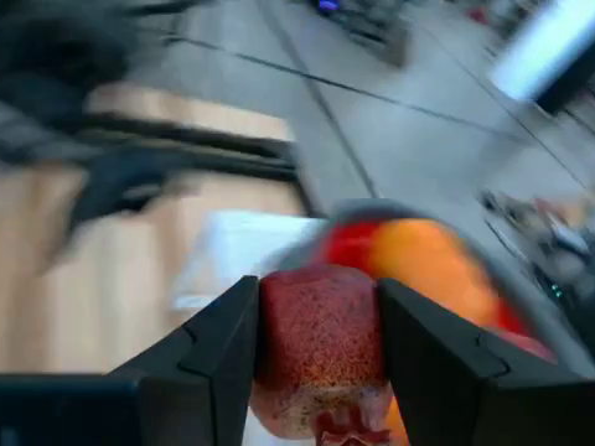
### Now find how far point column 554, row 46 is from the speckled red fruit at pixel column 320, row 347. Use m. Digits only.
5.44

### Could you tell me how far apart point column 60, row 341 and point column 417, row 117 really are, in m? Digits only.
3.48

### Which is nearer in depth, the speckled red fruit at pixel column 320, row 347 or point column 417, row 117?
speckled red fruit at pixel column 320, row 347

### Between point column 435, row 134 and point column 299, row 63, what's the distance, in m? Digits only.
1.25

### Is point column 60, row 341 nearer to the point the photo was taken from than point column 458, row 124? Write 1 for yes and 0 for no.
1

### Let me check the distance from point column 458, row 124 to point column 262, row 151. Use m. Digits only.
3.59

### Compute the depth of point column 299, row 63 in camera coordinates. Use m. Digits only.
3.09

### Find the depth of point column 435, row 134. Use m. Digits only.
3.36

